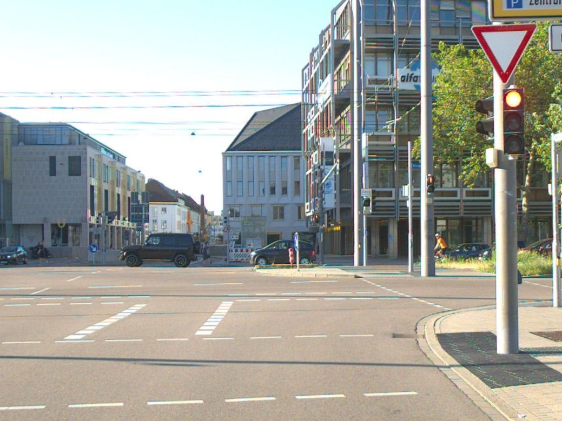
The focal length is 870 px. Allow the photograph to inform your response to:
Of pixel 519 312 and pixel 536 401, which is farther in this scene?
pixel 519 312

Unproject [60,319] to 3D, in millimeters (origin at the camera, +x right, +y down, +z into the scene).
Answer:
(-4012, 1899, 16072)

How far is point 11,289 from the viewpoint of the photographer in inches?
976

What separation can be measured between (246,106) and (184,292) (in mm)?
15624

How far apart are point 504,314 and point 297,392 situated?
27.8 feet

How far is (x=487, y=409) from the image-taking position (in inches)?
303

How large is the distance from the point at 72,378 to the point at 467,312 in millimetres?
9779

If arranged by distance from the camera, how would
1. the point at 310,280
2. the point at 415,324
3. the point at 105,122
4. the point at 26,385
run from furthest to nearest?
the point at 105,122, the point at 310,280, the point at 415,324, the point at 26,385

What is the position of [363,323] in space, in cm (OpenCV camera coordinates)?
(142, 185, 1490)

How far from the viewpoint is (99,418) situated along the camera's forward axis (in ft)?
23.7

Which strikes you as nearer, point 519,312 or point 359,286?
point 519,312

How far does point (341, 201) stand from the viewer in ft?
236

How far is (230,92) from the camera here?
34188mm

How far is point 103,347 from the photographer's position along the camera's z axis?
11.8 m

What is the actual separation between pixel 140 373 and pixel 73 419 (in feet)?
7.94

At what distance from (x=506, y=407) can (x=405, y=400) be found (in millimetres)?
940

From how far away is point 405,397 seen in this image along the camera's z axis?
27.0 ft

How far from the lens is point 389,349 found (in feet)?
38.4

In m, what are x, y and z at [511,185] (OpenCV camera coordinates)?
(17.66, -1.88, 66.29)

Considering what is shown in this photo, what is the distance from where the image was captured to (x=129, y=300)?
20.3 m

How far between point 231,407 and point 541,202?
62299mm

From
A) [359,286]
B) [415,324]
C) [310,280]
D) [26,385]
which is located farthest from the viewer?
[310,280]
